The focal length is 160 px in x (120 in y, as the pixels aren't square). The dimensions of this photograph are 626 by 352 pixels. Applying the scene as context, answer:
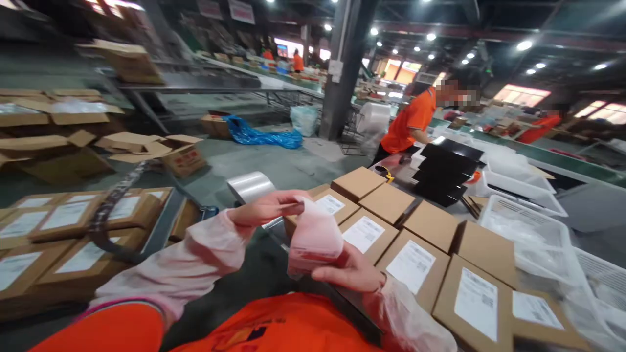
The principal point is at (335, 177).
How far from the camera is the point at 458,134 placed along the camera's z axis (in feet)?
5.218

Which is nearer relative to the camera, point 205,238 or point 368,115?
point 205,238

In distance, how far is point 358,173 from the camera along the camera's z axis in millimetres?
641

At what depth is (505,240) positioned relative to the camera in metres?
0.477

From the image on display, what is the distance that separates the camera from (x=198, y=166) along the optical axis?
1.781 m

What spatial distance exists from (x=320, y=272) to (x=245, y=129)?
116.37 inches

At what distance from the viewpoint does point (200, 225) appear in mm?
231

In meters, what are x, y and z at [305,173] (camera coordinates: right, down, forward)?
(-0.391, -0.068, 2.009)

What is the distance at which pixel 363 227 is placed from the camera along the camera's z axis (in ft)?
1.457

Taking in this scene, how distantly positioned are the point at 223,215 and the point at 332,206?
0.300 metres

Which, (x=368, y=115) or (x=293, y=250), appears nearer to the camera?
(x=293, y=250)

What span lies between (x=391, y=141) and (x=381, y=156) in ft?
0.944

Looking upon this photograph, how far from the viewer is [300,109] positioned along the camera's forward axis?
267.5 centimetres

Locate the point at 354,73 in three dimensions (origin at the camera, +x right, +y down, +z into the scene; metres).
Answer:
(0.237, -1.767, 1.991)

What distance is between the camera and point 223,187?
4.864 ft

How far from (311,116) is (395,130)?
1926mm

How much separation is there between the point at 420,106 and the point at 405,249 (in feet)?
3.806

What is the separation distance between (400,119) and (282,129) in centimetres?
289.9

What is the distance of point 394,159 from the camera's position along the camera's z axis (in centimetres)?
128.3

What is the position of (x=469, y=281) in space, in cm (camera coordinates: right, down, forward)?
(31.9, 33.3, 37.2)
